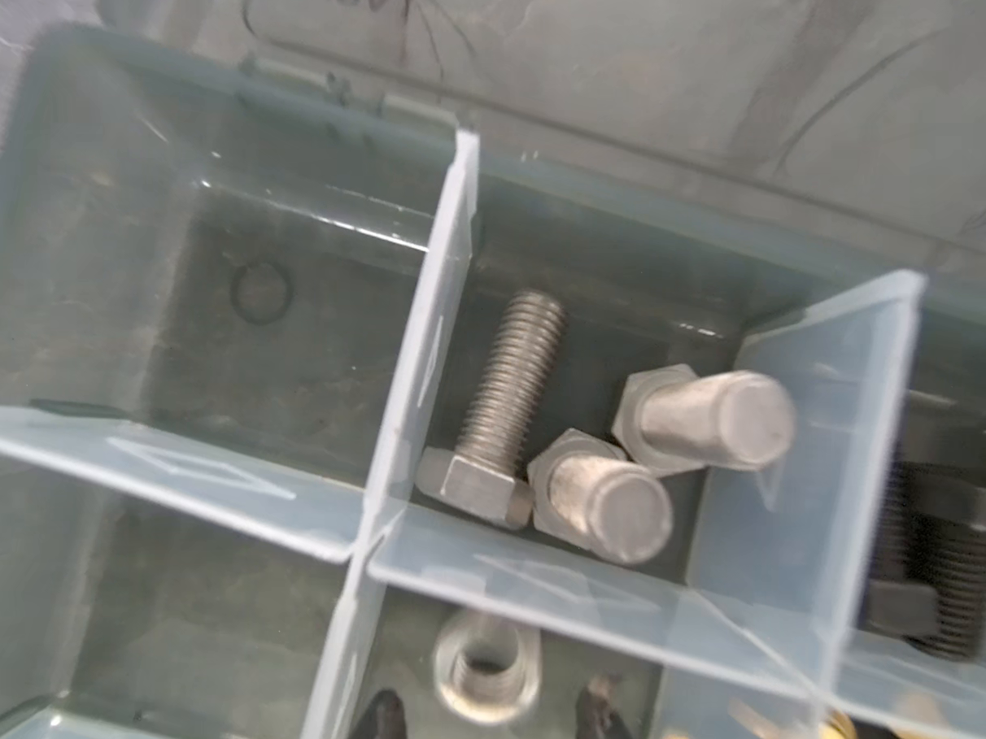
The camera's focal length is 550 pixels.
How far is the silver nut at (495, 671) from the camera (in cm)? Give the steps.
Real size ≈ 2.6 cm
Edges: (433, 658), (541, 682)
Size in the image = √((541 - 433)² + (682 - 658)²) = 111 px
Distance from the camera = focal length · real size / size in the image = 550 · 2.6 / 111 = 12.9 cm
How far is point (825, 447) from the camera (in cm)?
9.5
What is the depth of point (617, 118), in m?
0.143
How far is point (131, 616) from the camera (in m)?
0.133
